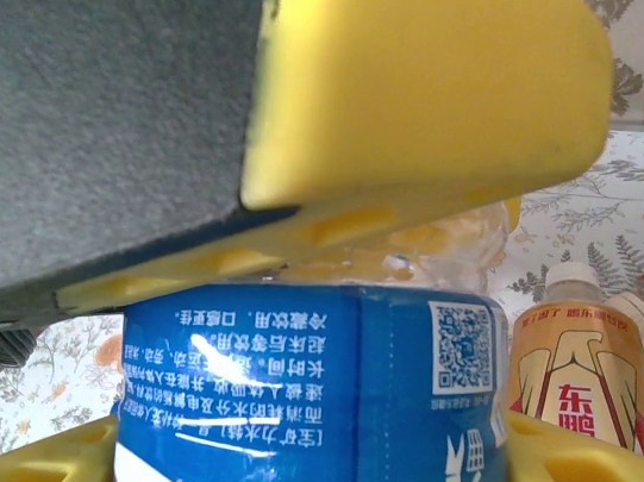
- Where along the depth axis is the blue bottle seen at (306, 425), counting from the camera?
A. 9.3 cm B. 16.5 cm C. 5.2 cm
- C.
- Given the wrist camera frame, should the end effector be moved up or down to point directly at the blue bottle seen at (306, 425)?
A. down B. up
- B.
